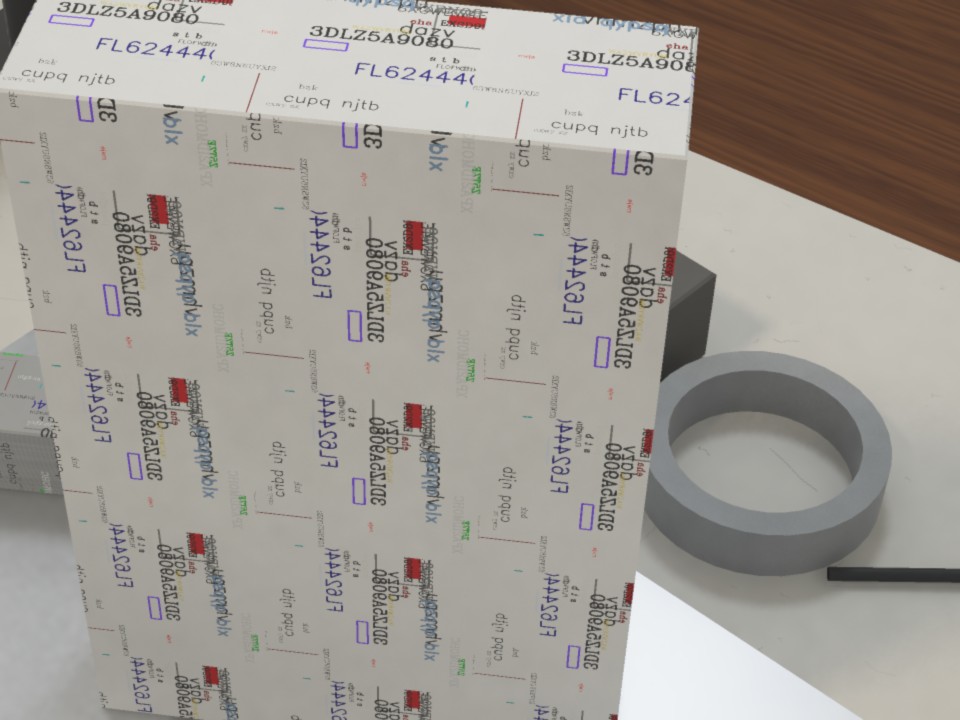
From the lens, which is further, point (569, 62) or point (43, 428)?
point (43, 428)

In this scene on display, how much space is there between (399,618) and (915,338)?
310 millimetres

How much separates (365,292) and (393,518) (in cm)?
9.5

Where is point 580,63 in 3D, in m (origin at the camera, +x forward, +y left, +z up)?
(0.542, -0.027, 0.079)

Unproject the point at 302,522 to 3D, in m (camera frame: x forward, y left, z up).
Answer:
(0.634, 0.056, -0.051)

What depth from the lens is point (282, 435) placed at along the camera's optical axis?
607mm

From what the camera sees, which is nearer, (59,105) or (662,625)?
(59,105)

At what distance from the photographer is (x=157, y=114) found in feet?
1.73

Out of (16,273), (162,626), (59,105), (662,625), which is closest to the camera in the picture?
(59,105)

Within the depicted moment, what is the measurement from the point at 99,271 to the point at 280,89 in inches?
3.19

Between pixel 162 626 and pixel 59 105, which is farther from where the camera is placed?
pixel 162 626

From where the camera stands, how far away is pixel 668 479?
773 mm

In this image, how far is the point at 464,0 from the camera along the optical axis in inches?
83.08

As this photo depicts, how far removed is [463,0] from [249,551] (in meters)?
1.53

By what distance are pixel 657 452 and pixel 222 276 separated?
267mm

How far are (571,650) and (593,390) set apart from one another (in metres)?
0.12

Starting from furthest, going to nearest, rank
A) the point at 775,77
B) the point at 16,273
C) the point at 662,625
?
1. the point at 775,77
2. the point at 16,273
3. the point at 662,625

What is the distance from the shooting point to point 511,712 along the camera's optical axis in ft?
2.27

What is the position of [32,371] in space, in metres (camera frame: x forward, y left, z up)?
(0.791, 0.175, -0.004)

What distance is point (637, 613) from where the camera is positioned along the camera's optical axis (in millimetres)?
756

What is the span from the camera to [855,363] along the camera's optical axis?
85.5cm

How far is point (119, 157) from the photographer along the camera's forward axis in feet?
1.77

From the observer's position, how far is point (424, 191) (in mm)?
533
